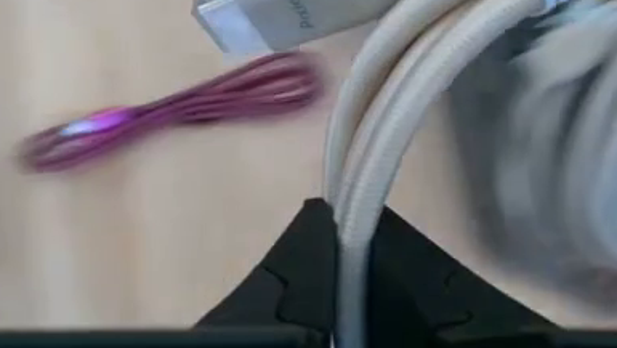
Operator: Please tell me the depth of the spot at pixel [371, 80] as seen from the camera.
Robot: 0.089 m
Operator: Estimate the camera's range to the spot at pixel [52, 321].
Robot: 0.251 m
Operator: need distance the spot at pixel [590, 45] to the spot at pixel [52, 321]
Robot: 0.259 m
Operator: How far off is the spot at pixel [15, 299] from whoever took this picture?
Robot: 0.250 m
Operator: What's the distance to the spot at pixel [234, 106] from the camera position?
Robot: 0.269 m
